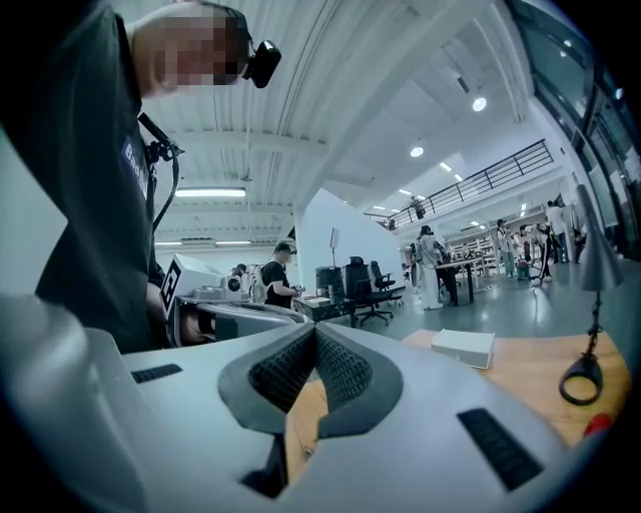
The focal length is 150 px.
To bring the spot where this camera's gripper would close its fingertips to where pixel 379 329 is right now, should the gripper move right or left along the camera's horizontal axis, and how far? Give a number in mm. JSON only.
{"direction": "right", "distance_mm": 878}

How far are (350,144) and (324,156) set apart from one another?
44.1 centimetres

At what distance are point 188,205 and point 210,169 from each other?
1.460 meters

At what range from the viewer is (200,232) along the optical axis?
3964 millimetres

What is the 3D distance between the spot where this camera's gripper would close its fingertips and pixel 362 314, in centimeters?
272.2

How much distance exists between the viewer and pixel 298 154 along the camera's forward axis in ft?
6.589

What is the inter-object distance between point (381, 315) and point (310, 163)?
2.871 meters

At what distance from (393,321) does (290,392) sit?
2.644 meters

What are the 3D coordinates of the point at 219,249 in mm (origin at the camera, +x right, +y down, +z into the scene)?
(-3157, -92, 4284)

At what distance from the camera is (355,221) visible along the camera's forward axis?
3.983 m

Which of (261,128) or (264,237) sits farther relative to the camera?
(264,237)

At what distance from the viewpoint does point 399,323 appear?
2070mm

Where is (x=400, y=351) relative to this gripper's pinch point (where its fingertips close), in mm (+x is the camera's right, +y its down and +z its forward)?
(48, -3, -42)

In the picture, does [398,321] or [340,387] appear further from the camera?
[398,321]

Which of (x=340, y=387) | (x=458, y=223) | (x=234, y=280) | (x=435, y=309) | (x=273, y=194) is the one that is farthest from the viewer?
(x=458, y=223)

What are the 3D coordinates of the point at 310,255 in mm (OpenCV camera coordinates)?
(-193, 67, 3264)

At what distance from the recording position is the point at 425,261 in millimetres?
2484

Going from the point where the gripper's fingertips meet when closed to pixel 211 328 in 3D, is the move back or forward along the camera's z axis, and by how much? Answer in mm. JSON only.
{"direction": "forward", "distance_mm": 25}

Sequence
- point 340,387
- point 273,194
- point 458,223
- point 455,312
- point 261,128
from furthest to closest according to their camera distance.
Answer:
1. point 458,223
2. point 273,194
3. point 455,312
4. point 261,128
5. point 340,387

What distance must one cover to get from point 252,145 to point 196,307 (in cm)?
206.3

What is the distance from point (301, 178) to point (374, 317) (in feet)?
9.331

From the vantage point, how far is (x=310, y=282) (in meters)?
3.162

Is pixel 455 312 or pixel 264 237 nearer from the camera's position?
pixel 455 312

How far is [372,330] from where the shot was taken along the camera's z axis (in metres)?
2.035

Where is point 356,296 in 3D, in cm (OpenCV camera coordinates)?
(62.1, 74.3, 251.2)

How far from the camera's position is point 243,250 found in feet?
14.946

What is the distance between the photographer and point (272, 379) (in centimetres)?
6.3
